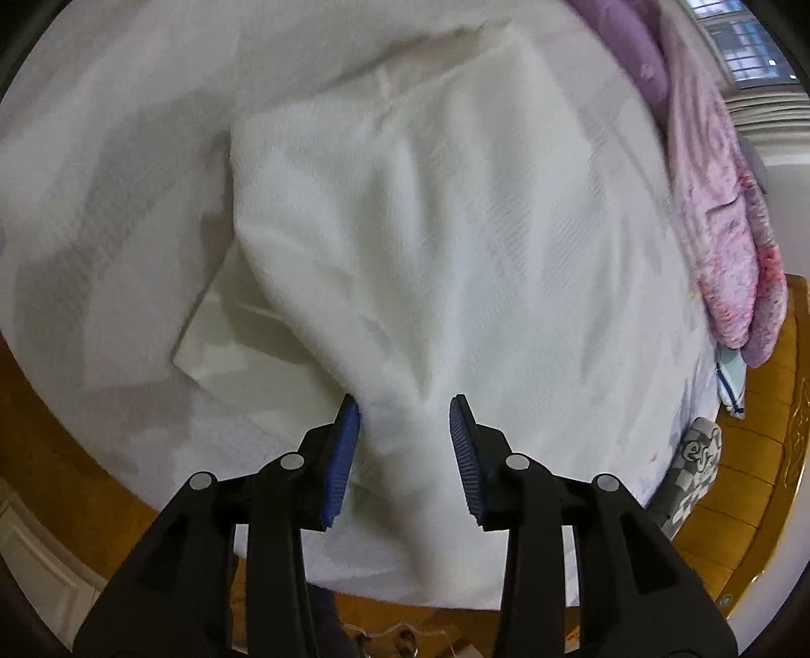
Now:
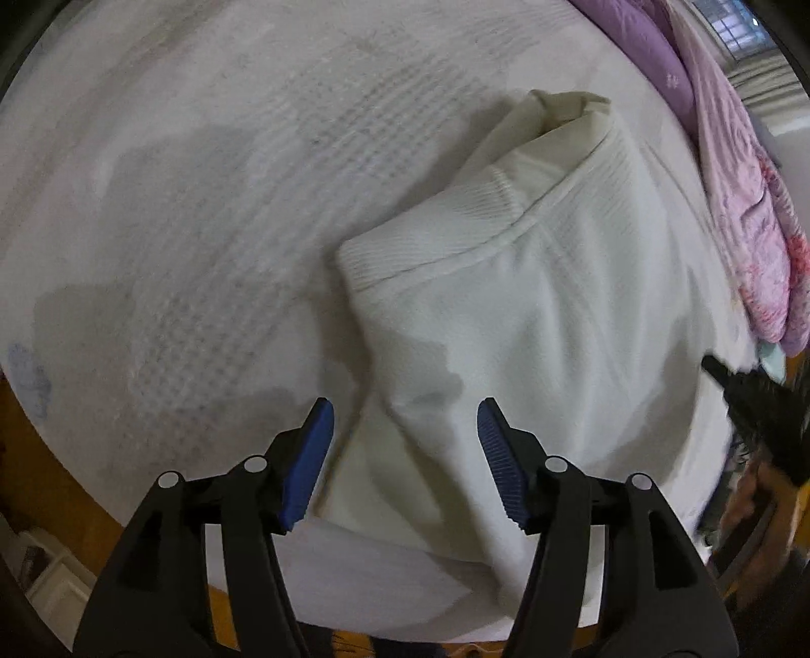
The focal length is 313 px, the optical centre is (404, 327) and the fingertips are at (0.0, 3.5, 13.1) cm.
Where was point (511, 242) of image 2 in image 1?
[375, 117]
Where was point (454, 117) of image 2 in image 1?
[371, 44]
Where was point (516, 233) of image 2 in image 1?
[382, 110]
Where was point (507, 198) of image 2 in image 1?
[380, 84]
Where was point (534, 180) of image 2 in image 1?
[412, 71]
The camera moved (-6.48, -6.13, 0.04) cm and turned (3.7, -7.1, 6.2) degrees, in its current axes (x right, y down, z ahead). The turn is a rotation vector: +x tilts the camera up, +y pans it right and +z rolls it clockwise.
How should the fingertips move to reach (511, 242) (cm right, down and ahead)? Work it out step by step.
Same point in image 1: (375, 117)
Lens distortion: too large to triangulate
Estimated depth ≈ 13.8 cm
Right of the camera ≈ 5.1 cm
Down from the camera ≈ -4.0 cm
Offset = (right, down, depth) − fingertips = (5.1, -4.0, 13.8) − (0.0, 3.5, 13.1) = (5.1, -7.5, 0.7) cm
Between the fingers? no
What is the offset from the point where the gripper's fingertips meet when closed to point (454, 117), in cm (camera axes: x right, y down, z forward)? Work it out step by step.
Same point in image 1: (371, 44)
Lens distortion: too large to triangulate
Estimated depth ≈ 19.5 cm
Right of the camera ≈ 3.7 cm
Down from the camera ≈ -15.8 cm
Offset = (right, down, depth) − fingertips = (3.7, -15.8, 19.5) − (0.0, 3.5, 13.1) = (3.7, -19.3, 6.4) cm
Between the fingers? no
